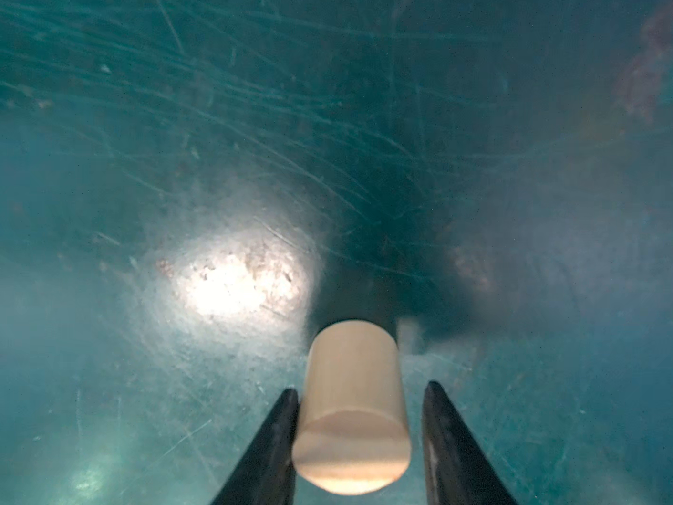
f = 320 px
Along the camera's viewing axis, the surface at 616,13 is 64 mm out.
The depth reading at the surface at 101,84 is 79 mm.
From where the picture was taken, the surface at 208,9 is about 70 mm away.
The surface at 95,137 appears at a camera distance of 85 mm.
